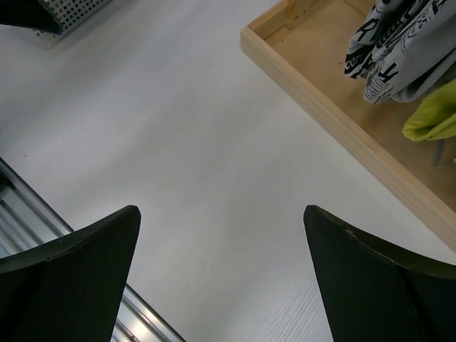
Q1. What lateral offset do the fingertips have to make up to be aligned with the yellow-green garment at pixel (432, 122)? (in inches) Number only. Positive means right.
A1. +8.7

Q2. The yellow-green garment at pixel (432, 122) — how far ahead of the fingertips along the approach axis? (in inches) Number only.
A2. 5.8

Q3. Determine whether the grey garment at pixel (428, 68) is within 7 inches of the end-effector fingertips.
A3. No

